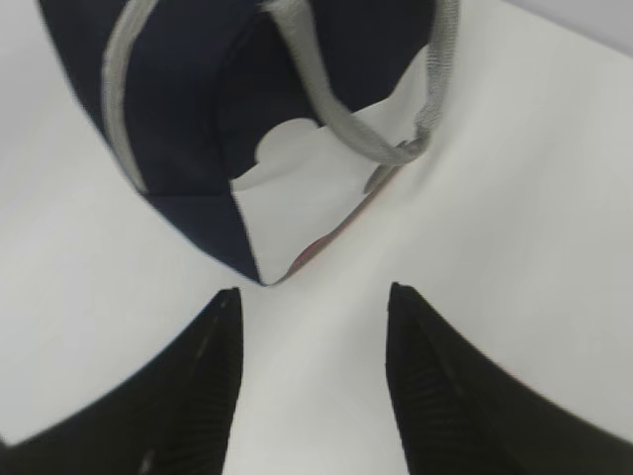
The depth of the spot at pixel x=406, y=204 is 0.388 meters.
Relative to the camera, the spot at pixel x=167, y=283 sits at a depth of 0.359 meters.
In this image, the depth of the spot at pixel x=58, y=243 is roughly 0.374 meters.
